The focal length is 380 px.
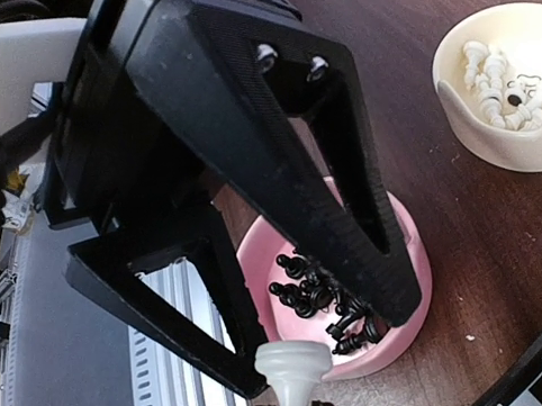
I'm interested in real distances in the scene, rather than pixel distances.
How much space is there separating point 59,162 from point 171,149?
3.6 centimetres

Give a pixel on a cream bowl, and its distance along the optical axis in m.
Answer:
(522, 136), 0.178 m

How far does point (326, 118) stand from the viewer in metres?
0.103

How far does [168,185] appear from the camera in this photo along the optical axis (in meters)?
0.136

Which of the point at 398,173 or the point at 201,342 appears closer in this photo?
the point at 201,342

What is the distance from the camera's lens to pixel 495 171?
21.8 centimetres

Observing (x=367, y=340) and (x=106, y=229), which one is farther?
(x=367, y=340)

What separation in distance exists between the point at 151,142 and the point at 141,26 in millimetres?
39

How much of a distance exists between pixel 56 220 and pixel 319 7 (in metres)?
0.408

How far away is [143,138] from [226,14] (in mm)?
43

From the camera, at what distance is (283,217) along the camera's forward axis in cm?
7.3

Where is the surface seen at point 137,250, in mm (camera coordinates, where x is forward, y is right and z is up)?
(124, -45, -16)

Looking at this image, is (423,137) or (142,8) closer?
(142,8)

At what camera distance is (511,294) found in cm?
18.1

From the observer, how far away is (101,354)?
364 millimetres

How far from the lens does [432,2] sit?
31.9 cm

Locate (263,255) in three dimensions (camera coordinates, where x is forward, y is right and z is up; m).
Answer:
(0.266, -0.005, -0.037)

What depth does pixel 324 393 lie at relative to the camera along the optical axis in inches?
8.63
